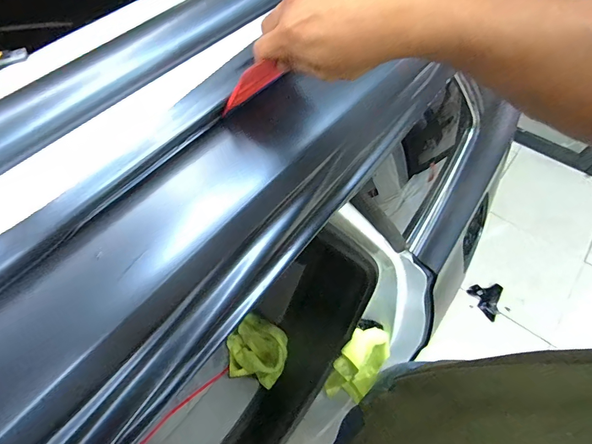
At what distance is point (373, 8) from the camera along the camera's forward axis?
9.65 inches

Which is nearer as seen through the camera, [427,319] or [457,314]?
[427,319]

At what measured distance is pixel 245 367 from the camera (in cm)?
105.3

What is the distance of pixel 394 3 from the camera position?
0.797 ft

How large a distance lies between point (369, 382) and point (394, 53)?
2.964 feet

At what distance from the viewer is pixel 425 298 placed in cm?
81.7

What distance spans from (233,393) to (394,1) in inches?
43.08

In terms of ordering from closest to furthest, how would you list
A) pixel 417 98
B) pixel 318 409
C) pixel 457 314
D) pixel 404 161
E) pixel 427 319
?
pixel 417 98, pixel 404 161, pixel 427 319, pixel 318 409, pixel 457 314

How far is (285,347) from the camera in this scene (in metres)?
0.980

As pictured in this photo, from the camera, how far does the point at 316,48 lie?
0.263 m

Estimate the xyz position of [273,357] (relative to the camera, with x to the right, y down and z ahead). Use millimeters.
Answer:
(-71, 410, 1054)

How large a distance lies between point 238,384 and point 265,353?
13.3 centimetres

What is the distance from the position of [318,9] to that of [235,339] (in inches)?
40.96

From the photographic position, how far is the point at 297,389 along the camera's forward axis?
40.12 inches

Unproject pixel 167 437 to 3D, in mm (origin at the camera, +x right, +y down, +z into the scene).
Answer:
(-360, 600, 951)

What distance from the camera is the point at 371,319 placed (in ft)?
2.917

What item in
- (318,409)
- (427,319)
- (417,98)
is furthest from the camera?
(318,409)

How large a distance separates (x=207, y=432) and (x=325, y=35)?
1092 millimetres

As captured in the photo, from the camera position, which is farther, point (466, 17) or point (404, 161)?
point (404, 161)

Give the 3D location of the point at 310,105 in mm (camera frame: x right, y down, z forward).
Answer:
(14, -123, 371)

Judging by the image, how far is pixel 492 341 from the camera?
1.947 m

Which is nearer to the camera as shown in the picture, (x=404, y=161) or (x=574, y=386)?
(x=574, y=386)

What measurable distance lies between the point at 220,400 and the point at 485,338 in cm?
154.7
